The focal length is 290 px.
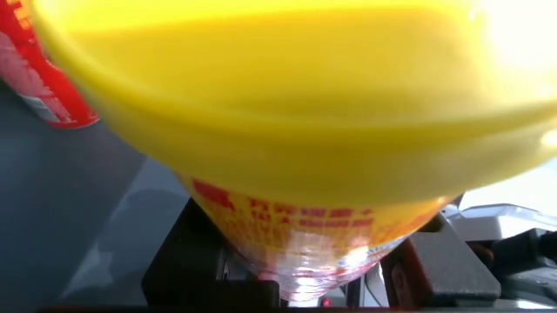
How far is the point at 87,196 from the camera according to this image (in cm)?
22.3

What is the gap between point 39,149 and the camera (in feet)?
0.771

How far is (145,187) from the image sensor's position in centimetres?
23.8

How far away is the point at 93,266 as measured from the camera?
0.198 m

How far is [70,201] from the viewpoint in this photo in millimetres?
218

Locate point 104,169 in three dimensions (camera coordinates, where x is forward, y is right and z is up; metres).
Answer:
(0.238, -0.147, -0.007)

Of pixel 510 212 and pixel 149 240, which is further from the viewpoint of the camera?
pixel 510 212

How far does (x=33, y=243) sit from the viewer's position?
0.650 feet

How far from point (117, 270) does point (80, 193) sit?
7.1 cm

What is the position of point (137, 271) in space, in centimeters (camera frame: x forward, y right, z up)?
(20.1, -10.0, -7.9)

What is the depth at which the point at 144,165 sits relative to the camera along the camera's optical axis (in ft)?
0.813

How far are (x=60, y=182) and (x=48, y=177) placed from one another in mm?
10

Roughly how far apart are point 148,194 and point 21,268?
0.299 ft

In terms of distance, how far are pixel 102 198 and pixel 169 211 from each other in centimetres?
5.3

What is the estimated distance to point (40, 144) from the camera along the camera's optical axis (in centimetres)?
23.7

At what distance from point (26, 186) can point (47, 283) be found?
0.080 meters

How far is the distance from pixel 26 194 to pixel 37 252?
0.159 ft

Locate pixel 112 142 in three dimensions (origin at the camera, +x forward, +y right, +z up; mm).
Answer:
(253, -148, 16)

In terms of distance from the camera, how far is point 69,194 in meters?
0.221

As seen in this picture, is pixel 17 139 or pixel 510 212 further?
pixel 510 212
